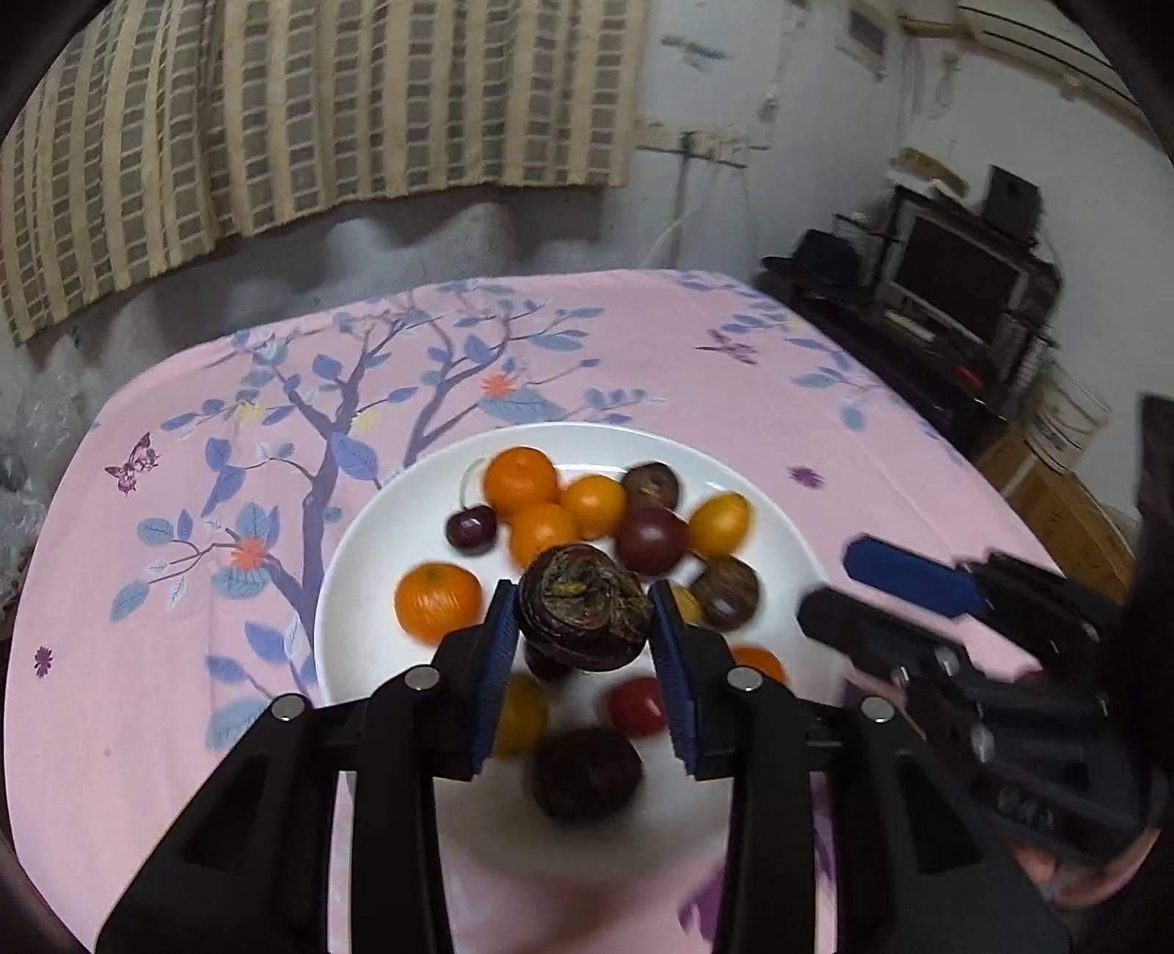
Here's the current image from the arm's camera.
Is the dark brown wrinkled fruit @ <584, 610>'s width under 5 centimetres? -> yes
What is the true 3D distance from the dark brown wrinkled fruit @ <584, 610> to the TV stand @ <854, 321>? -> approx. 115.6 centimetres
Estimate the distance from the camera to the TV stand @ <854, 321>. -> approx. 92.7 centimetres
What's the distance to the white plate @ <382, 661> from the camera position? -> approx. 18.9 centimetres
